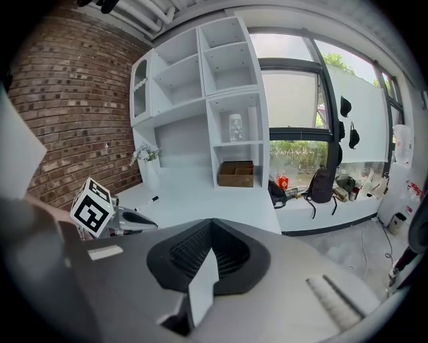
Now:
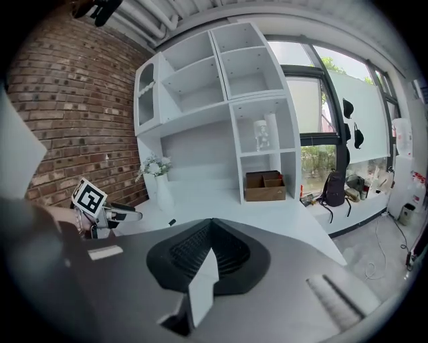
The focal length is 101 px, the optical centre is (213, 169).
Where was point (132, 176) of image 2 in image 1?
[128, 162]
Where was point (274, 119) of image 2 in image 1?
[255, 112]
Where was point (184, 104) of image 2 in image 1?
[175, 97]
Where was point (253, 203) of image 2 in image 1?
[224, 187]
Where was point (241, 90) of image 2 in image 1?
[223, 85]
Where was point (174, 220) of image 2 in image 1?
[157, 197]
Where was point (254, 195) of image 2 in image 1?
[225, 181]
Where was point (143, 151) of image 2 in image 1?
[137, 140]
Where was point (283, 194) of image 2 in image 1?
[251, 182]
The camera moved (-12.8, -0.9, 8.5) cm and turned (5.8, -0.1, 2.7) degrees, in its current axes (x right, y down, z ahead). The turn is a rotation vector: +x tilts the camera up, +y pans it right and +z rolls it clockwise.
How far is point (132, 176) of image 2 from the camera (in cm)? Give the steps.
Match in image 1: (128, 162)
Lens distortion: too large to triangulate
Depth ≈ 70.7 cm
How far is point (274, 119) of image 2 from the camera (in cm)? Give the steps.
Match in image 1: (255, 112)
Lens distortion: too large to triangulate
Depth ≈ 60.1 cm
